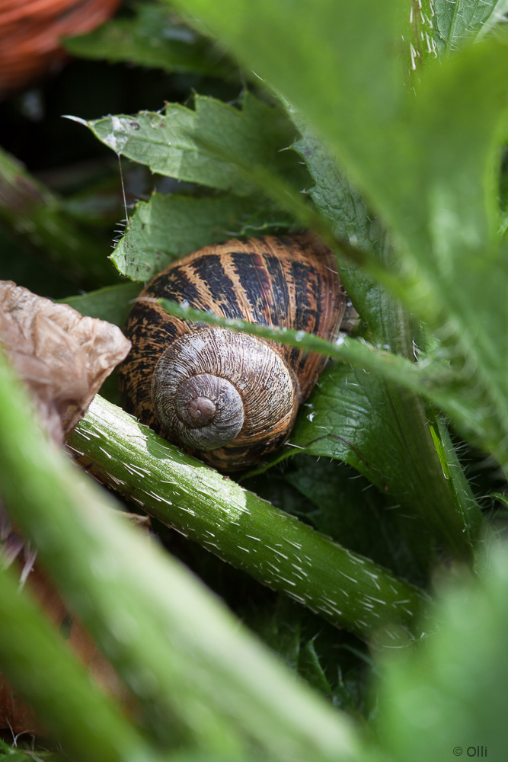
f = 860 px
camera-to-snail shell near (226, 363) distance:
104 millimeters
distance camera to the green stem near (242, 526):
97 millimeters
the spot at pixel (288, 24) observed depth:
64 millimeters
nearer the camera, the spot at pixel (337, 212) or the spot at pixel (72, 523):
the spot at pixel (72, 523)
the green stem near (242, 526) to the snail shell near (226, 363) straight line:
20 millimeters
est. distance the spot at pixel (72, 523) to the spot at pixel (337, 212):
52 millimeters
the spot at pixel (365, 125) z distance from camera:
67 millimeters
